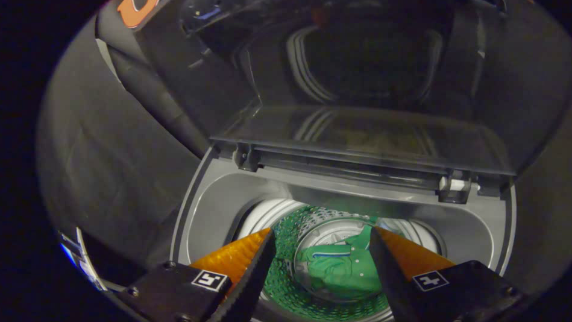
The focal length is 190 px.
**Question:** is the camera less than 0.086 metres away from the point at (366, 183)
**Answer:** no

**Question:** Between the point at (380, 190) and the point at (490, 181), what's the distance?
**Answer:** roughly 11.7 centimetres

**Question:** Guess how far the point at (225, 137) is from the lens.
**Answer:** It's about 22.8 centimetres away.

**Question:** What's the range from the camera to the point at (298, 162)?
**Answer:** It's about 20.3 centimetres away.

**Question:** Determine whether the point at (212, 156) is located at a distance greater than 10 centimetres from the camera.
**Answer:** yes

